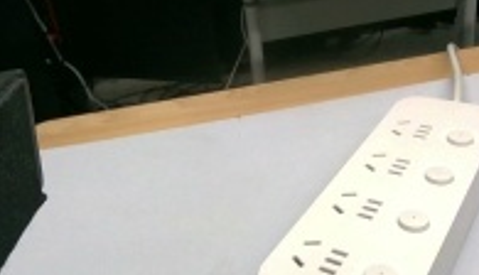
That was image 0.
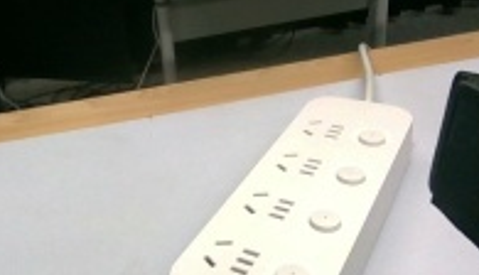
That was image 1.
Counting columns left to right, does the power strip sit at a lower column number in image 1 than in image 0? Yes.
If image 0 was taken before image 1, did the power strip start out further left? No.
